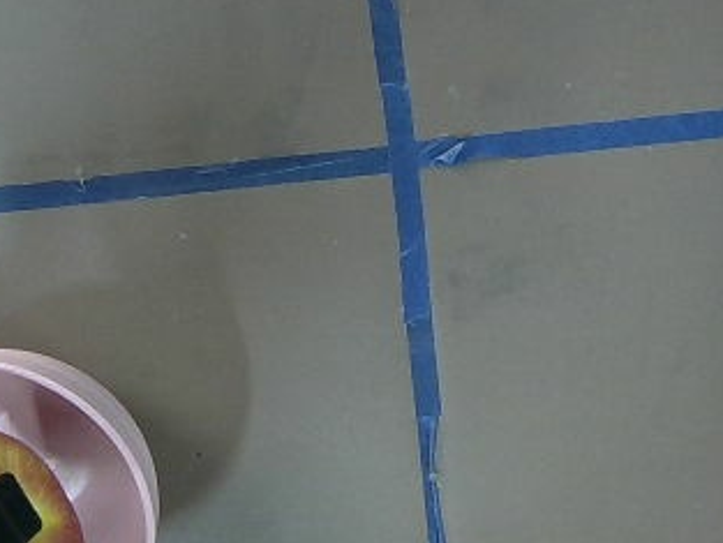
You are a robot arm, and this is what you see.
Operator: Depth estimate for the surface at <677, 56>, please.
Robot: Depth: 36.9 cm.
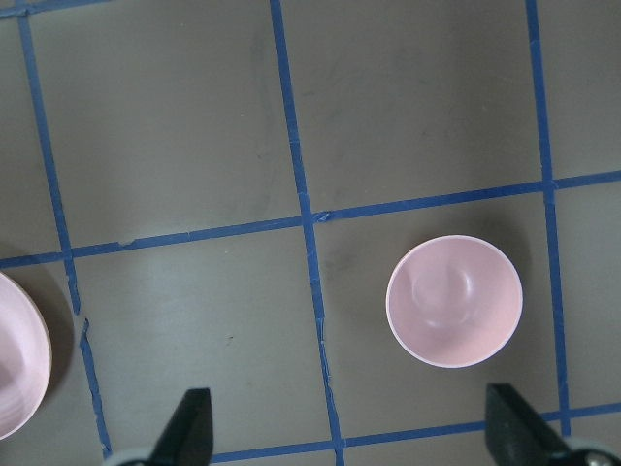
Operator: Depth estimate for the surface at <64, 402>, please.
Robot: Depth: 46.9 cm.
